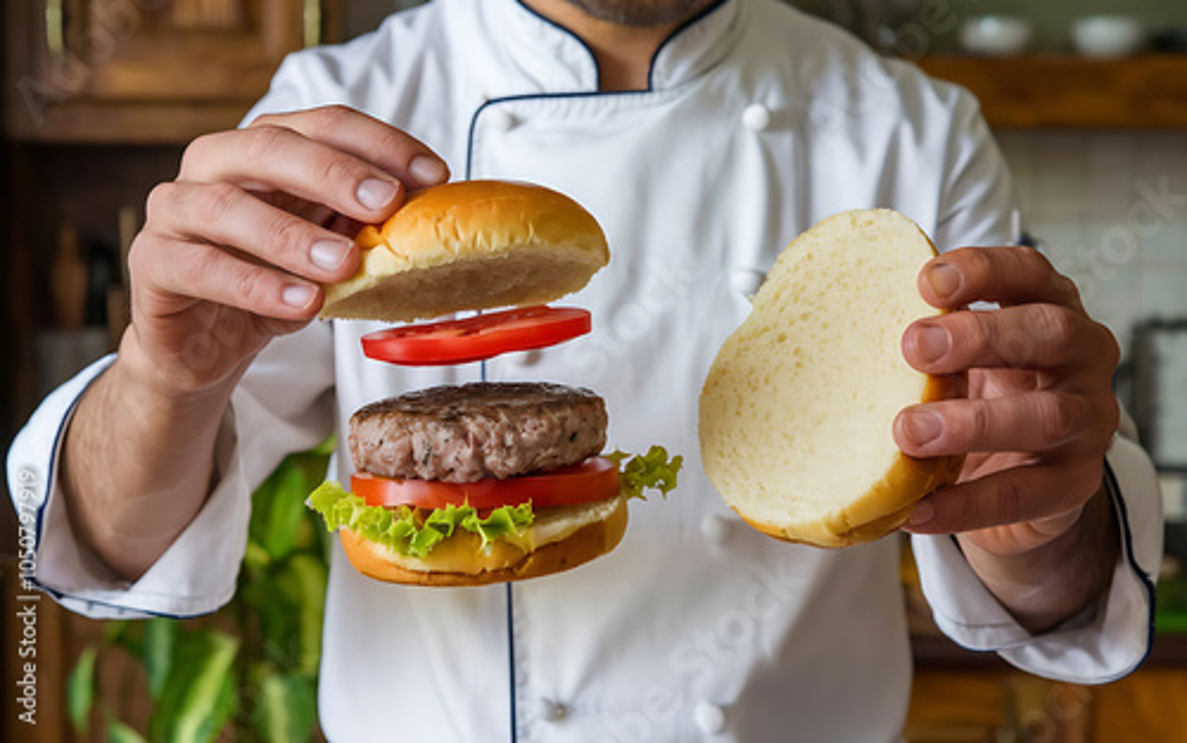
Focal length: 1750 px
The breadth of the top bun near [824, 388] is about eleven centimetres.
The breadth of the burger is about thirteen centimetres.
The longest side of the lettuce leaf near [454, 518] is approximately fourteen centimetres.
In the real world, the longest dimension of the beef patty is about ten centimetres.
